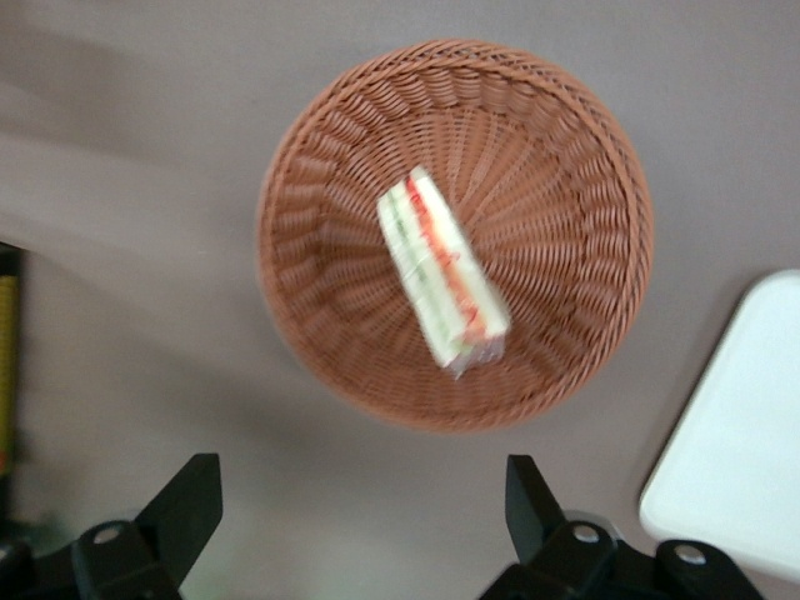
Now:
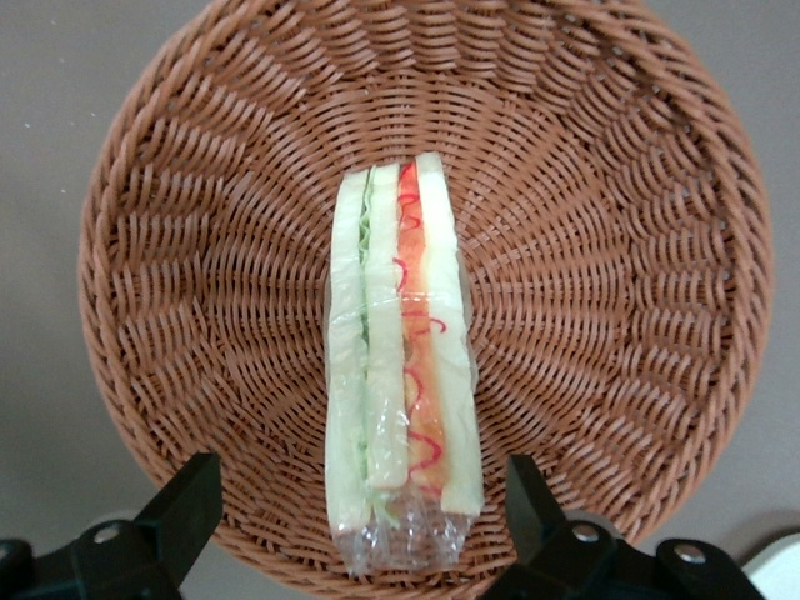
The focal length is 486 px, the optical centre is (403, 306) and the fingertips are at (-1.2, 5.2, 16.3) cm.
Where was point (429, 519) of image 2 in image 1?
[482, 343]
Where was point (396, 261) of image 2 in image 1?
[423, 234]
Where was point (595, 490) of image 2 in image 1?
[598, 307]
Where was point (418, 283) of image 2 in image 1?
[436, 240]
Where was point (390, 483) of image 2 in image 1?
[459, 333]
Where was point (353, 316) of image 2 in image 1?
[412, 271]
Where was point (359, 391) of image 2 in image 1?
[429, 303]
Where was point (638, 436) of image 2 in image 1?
[608, 266]
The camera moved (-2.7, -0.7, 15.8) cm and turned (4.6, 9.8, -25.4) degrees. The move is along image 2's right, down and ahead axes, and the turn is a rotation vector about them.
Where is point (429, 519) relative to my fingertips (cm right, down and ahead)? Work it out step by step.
Match in image 1: (482, 343)
Lens distortion: small
Corrected for the turn = (482, 343) rotated by (-4.6, -9.8, 25.4) degrees = (369, 393)
Shift in y = 393 − 519 = -126 px
Pixels from centre = 393 − 306 = 87 px
Depth = (focal length × move down − pixels from centre × move ahead) / shift = (486 × (-0.7) − 87 × 15.8) / (-126) = (-340.2 − 1374.6) / (-126) = -1714.8 / (-126) = 13.6 cm
Right of the camera = (x − centre x) × depth / focal length = (429 − 403) × 13.6 / 486 = 0.7 cm
Down from the camera = (y − centre y) × depth / focal length = (519 − 306) × 13.6 / 486 = 6.0 cm
Offset = (right, down, depth) − fingertips = (0.7, 6.0, 13.6) − (-1.2, 5.2, 16.3) = (1.9, 0.8, -2.7) cm
If I closed now, would that point be between the fingertips? maybe
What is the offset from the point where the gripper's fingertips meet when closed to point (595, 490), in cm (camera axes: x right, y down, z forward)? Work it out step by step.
Match in image 1: (598, 307)
Lens distortion: small
Corrected for the turn = (598, 307) rotated by (-4.6, -9.8, 25.4) degrees = (484, 407)
Shift in x = 484 − 595 = -111 px
Pixels from centre = 484 − 403 = 81 px
Depth = (focal length × move right − pixels from centre × move ahead) / shift = (486 × (-2.7) − 81 × 15.8) / (-111) = (-1312.2 − 1279.8) / (-111) = -2592 / (-111) = 23.4 cm
Right of the camera = (x − centre x) × depth / focal length = (595 − 403) × 23.4 / 486 = 9.2 cm
Down from the camera = (y − centre y) × depth / focal length = (490 − 306) × 23.4 / 486 = 8.9 cm
Offset = (right, down, depth) − fingertips = (9.2, 8.9, 23.4) − (-1.2, 5.2, 16.3) = (10.4, 3.7, 7.1) cm
If I closed now, would that point be between the fingertips? no
